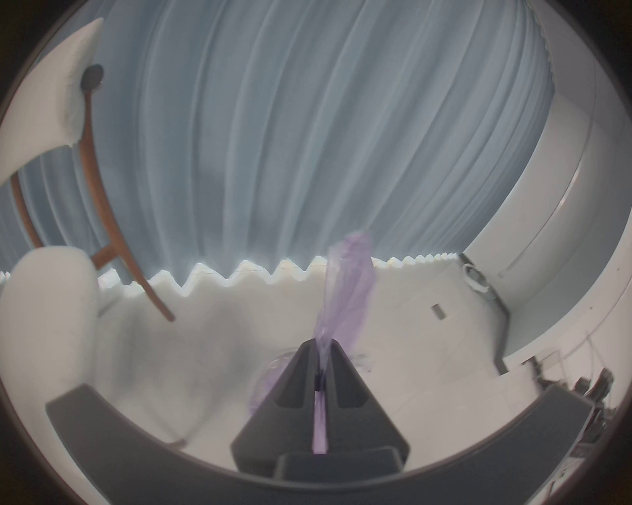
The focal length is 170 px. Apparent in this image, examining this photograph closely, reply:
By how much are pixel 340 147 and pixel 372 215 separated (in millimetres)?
324

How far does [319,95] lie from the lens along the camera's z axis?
315 mm

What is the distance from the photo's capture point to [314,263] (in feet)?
2.946

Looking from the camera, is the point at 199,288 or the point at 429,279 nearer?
the point at 199,288

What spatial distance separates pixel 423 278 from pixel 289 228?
112.4cm

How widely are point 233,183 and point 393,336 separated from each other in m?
0.918

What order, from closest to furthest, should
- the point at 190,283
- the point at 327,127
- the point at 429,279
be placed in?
the point at 327,127, the point at 190,283, the point at 429,279

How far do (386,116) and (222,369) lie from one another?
0.974 metres

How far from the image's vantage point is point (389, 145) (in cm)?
52.3

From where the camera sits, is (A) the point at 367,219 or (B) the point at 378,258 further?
(B) the point at 378,258

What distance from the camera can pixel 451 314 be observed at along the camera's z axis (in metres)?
0.996

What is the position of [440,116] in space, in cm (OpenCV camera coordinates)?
(48.8, -53.5, 45.9)

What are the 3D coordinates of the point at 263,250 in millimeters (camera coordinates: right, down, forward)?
(-205, -11, 648)

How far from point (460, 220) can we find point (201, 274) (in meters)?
1.732

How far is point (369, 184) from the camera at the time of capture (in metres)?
0.631

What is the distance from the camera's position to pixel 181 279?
1.745 ft

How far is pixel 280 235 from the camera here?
22.70 inches

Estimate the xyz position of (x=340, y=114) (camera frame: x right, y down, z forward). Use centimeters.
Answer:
(7.2, -40.5, 41.0)

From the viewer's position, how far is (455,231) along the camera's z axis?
1220 millimetres

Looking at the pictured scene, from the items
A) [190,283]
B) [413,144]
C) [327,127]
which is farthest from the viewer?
[190,283]

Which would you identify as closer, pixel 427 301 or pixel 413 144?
pixel 413 144

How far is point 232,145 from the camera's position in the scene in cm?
32.2

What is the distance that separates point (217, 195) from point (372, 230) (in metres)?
0.715
